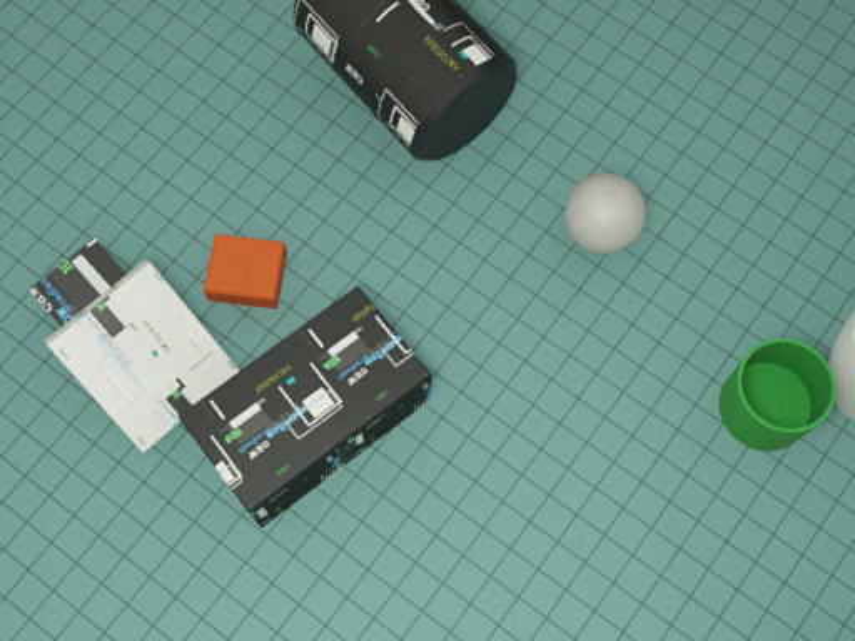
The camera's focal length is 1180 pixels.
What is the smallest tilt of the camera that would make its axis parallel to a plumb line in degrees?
19°
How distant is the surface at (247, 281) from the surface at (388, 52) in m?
0.139 metres
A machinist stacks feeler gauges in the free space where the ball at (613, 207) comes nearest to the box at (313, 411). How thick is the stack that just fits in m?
0.111 metres
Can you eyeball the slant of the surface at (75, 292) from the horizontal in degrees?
0°
